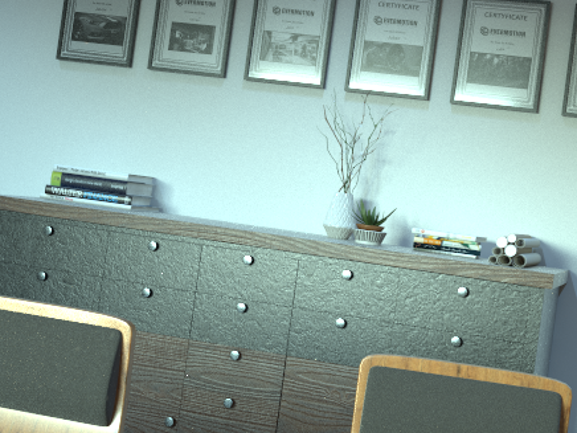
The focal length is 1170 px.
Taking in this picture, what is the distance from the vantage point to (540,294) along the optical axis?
13.9ft

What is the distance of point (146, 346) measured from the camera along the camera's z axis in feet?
15.4

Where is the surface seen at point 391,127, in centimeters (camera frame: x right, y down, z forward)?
(46, -39, 518)

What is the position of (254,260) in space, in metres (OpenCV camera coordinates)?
(-0.13, 0.17, 4.58)

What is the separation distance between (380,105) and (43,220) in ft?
5.02

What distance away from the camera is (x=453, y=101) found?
16.6ft

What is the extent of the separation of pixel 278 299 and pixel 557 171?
1.36m

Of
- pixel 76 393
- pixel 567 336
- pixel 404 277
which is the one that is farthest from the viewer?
pixel 567 336

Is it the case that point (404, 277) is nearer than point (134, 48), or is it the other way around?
point (404, 277)

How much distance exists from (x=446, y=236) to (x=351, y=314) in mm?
597

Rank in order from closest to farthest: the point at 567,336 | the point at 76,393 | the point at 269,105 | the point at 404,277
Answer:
the point at 76,393
the point at 404,277
the point at 567,336
the point at 269,105

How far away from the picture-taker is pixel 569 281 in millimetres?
4927

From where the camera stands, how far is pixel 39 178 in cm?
570

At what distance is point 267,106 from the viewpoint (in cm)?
535

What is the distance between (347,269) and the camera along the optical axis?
447 centimetres

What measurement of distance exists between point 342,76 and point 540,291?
152cm

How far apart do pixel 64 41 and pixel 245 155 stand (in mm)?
1063

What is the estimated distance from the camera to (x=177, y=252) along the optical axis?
4.68 metres

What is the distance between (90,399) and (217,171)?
3238 mm

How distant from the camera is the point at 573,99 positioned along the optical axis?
16.1 ft

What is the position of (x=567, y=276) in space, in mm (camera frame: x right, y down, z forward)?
(1168, 251, 4855)

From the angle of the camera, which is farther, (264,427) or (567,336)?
(567,336)

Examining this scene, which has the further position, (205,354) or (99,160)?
(99,160)
